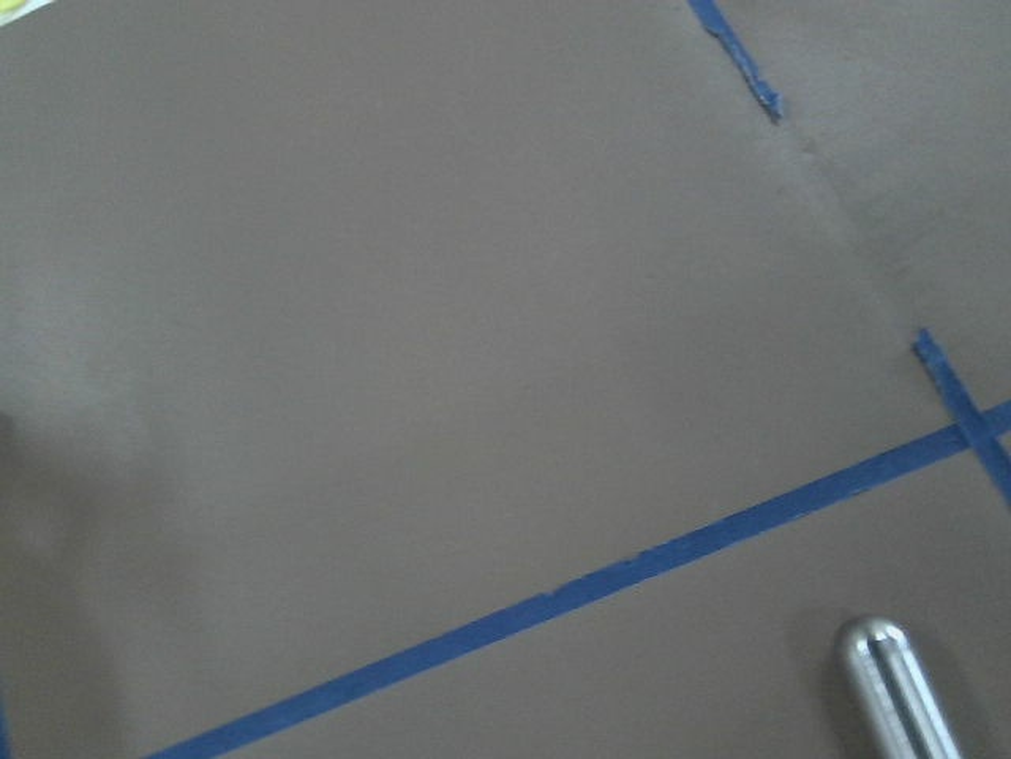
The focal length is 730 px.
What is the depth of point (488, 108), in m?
0.340
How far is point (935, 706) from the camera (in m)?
0.242
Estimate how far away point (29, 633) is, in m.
0.309
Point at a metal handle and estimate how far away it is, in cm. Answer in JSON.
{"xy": [886, 672], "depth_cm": 24.8}
